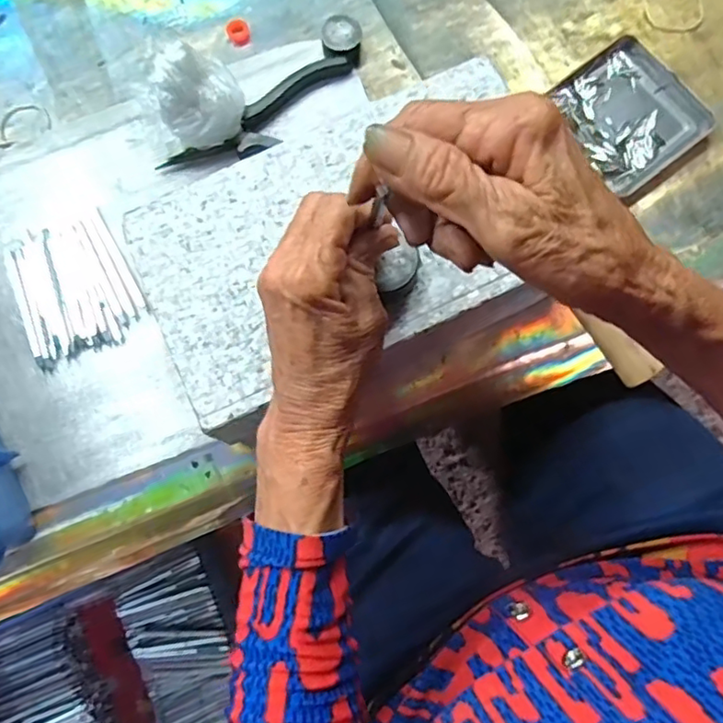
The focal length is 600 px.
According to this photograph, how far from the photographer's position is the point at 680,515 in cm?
43.1

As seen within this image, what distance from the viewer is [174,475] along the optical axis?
400 mm

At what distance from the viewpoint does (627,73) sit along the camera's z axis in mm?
444

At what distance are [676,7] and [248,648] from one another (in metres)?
0.531

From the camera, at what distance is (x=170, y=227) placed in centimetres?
34.6

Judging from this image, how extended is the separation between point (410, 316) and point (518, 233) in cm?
13.5

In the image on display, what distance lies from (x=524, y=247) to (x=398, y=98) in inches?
7.94

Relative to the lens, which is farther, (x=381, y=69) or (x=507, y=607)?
(x=381, y=69)

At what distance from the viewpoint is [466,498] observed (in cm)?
90.6

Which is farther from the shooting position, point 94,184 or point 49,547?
point 94,184

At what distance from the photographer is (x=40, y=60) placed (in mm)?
468

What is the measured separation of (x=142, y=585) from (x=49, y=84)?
17.92 inches

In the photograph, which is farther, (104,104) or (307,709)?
(104,104)

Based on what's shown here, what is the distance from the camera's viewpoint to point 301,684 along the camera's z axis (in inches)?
10.16

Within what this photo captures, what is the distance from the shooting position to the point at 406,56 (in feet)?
1.482

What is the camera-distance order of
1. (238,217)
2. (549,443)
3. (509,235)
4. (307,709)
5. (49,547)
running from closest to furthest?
(509,235)
(307,709)
(238,217)
(49,547)
(549,443)

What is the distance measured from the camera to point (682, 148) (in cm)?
42.9

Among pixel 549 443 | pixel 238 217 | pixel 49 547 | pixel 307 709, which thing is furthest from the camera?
pixel 549 443

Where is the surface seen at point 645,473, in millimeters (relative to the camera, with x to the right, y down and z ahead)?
(214, 84, 450)

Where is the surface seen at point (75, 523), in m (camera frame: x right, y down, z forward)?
(-0.187, 0.106, 0.390)

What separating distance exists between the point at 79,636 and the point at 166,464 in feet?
1.132

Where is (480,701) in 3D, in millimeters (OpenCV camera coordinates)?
(59, 167, 293)

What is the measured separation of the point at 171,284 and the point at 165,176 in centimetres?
14.2
